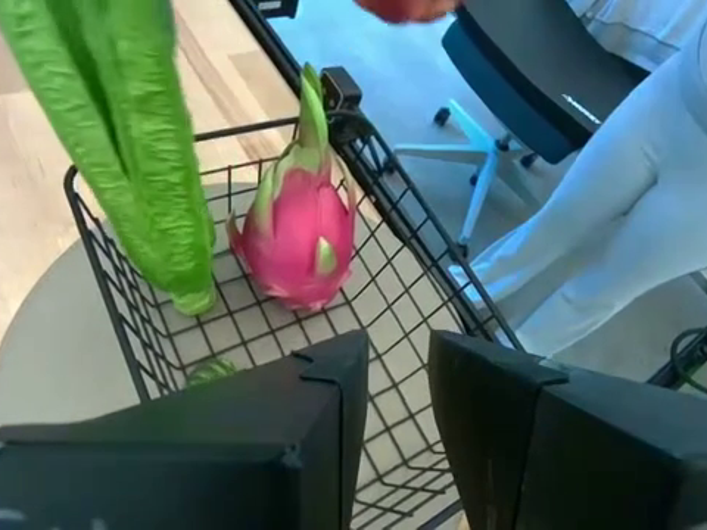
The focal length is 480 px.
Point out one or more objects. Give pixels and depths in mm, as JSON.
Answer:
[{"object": "pink dragon fruit", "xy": [296, 237], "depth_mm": 348}, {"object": "hanging stalk", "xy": [124, 140], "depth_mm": 238}, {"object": "basket", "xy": [389, 280], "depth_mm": 470}]

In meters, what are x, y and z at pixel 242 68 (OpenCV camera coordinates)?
(-0.132, -0.234, 0.568)

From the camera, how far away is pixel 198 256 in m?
0.317

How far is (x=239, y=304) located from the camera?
40.8 cm

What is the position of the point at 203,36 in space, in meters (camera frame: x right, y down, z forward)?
(-0.181, -0.278, 0.578)

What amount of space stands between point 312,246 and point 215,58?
341mm

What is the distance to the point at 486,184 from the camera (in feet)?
4.968

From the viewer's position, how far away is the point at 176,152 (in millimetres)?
253

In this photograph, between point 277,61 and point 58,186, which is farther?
point 277,61

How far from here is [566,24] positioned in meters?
1.338

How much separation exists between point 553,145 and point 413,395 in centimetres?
96.8

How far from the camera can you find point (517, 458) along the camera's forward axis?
2.41 inches

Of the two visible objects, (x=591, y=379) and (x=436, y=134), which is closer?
(x=591, y=379)

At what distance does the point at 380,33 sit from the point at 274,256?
190.7cm

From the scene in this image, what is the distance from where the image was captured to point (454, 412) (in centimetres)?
8.5

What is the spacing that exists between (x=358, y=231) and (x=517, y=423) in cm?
42.8

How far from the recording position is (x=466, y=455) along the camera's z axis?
0.079 metres

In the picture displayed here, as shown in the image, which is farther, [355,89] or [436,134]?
[436,134]
